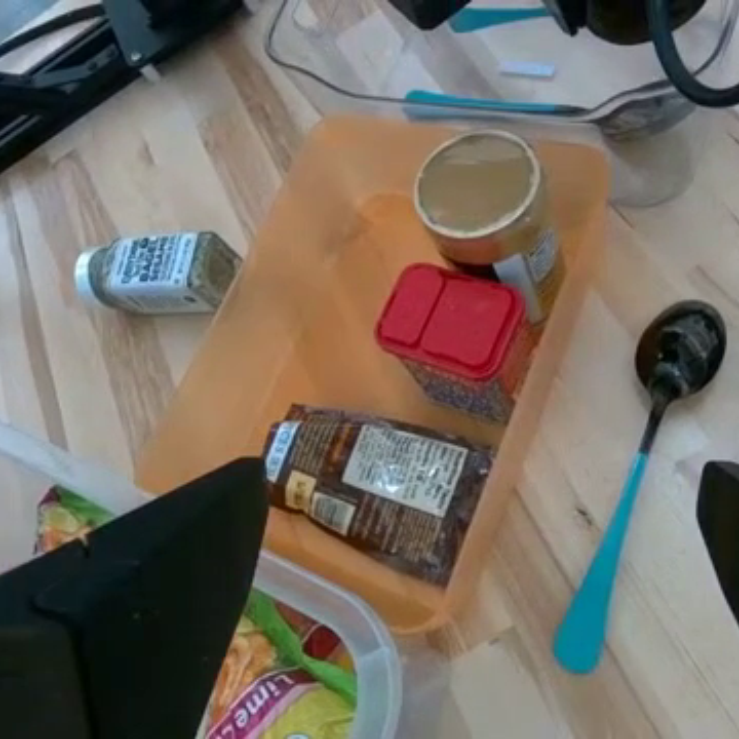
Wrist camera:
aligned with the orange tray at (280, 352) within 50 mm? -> no
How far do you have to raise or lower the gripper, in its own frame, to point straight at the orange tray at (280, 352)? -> 83 mm down
